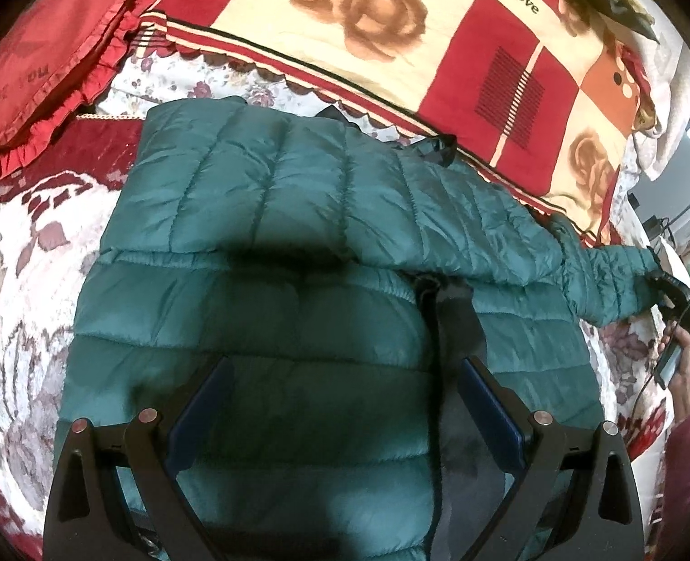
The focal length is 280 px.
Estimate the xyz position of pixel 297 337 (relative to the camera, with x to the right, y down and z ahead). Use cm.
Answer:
(-2.3, 2.7, 13.1)

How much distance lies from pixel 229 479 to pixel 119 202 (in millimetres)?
164

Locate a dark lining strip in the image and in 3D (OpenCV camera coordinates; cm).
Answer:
(457, 332), at (7.0, 3.2, 16.1)

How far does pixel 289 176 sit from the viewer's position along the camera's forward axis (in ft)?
0.542

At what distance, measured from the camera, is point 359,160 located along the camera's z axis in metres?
0.196

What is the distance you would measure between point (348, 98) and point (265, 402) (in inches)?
12.40

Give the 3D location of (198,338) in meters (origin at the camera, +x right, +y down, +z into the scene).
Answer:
(-0.068, 0.027, 0.115)

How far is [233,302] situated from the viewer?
0.425 ft

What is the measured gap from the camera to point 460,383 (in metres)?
0.106

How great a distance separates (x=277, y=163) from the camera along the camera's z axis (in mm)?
169

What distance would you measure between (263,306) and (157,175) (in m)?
0.105

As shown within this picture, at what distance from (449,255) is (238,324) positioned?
0.450ft

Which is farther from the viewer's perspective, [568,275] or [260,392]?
[568,275]

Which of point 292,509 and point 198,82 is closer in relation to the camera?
point 292,509

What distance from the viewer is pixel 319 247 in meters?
0.149

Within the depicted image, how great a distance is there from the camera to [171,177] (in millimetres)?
135

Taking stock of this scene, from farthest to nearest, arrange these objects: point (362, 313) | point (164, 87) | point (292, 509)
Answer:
point (164, 87) → point (362, 313) → point (292, 509)

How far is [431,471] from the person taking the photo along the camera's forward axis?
4.37 inches
